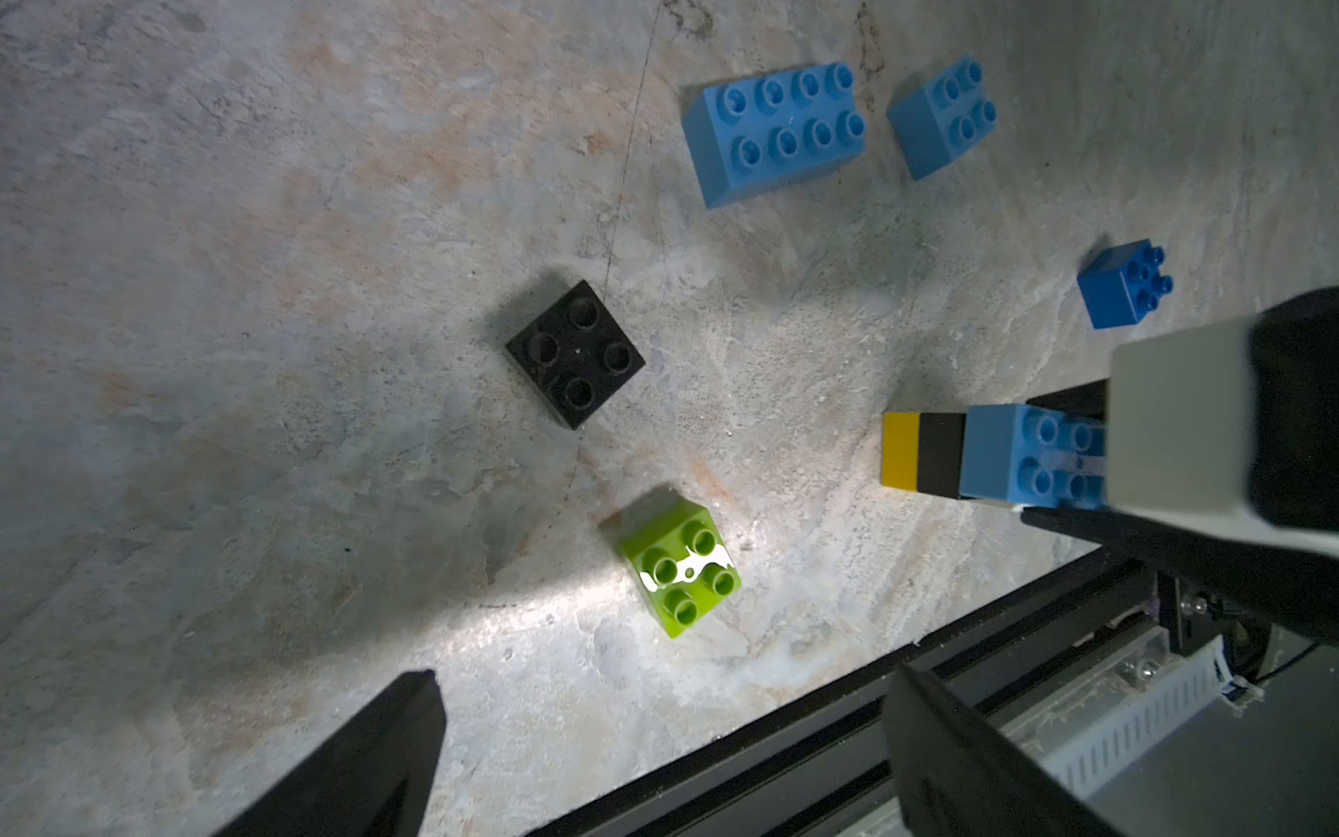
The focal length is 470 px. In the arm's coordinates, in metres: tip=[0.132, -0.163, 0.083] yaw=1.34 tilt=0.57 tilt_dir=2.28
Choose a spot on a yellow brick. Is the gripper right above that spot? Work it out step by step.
Yellow brick: pixel (899, 423)
Spot straight below the gripper: (585, 573)
Error right in the picture: about 0.138 m
Error up in the picture: about 0.049 m
Picture right, in the arm's axes = (cos(yaw), sin(yaw)) = (cos(1.34), sin(1.34)) = (0.229, 0.973)
Picture up, in the arm's axes = (-sin(yaw), cos(yaw)) = (-0.973, 0.229)
Move = error right * picture right + error up * picture up = 0.138 * (0.229, 0.973) + 0.049 * (-0.973, 0.229) = (-0.016, 0.145) m
Target = tip + move = (0.132, -0.163) + (-0.016, 0.145) = (0.116, -0.018) m
Length of the move = sqrt((-0.016)^2 + 0.145^2) = 0.146 m
Lined up (within 0.02 m)? 0.146 >= 0.02, so no
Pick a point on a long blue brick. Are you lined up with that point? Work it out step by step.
Long blue brick: pixel (774, 132)
Spot straight below the gripper: (585, 573)
Error right in the picture: about 0.063 m
Error up in the picture: about 0.145 m
Picture right, in the arm's axes = (cos(yaw), sin(yaw)) = (cos(1.34), sin(1.34)) = (0.229, 0.973)
Picture up, in the arm's axes = (-sin(yaw), cos(yaw)) = (-0.973, 0.229)
Move = error right * picture right + error up * picture up = 0.063 * (0.229, 0.973) + 0.145 * (-0.973, 0.229) = (-0.127, 0.095) m
Target = tip + move = (0.132, -0.163) + (-0.127, 0.095) = (0.005, -0.068) m
Length of the move = sqrt((-0.127)^2 + 0.095^2) = 0.159 m
Lined up (within 0.02 m)? 0.159 >= 0.02, so no
